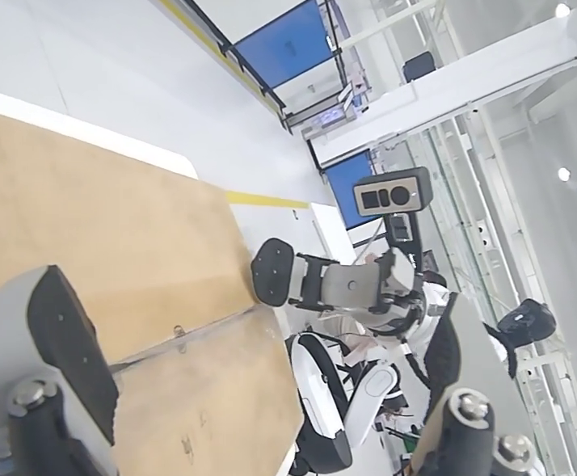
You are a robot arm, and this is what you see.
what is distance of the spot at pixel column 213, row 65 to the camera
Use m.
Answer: Approximately 3.52 m.
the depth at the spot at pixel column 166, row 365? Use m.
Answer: Approximately 0.19 m.
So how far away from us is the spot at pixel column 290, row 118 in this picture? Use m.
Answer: Approximately 6.25 m.
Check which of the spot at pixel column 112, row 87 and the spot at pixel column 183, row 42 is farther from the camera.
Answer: The spot at pixel column 183, row 42.
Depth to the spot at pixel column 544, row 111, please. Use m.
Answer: Approximately 7.18 m.
